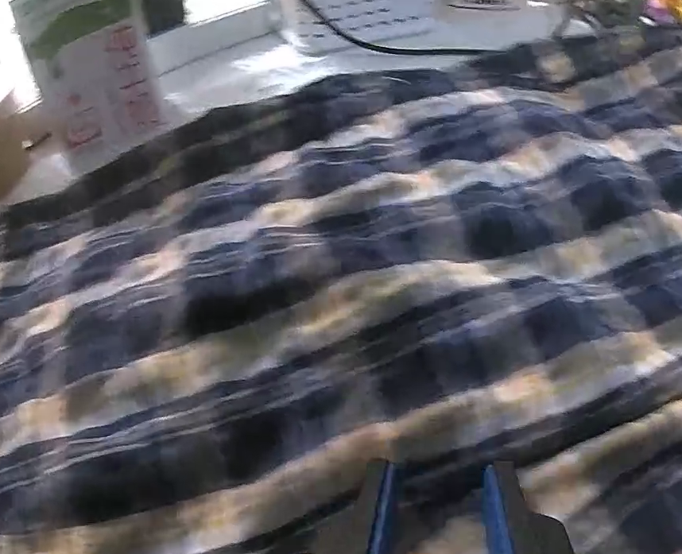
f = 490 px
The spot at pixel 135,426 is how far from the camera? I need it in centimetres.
approx. 12.4 cm

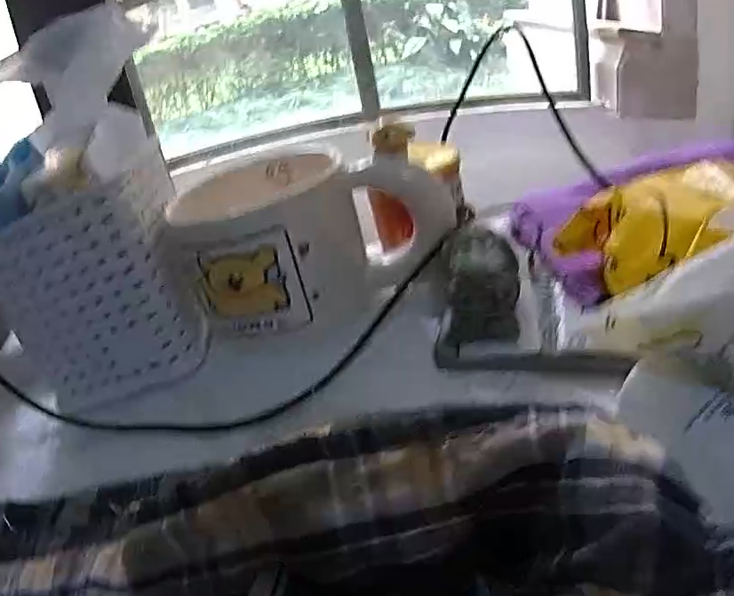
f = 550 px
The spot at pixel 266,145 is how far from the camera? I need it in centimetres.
approx. 186.7 cm

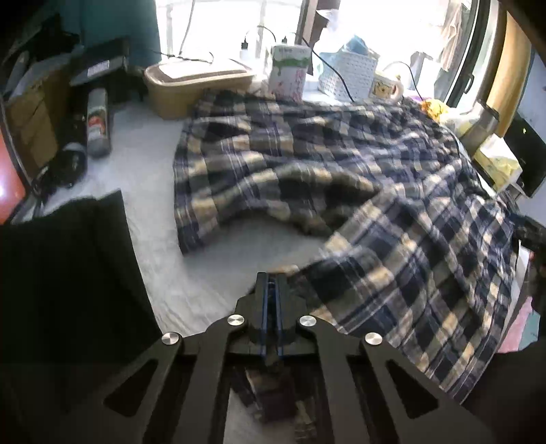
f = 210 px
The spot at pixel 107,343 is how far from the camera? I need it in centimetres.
approx. 8.4 cm

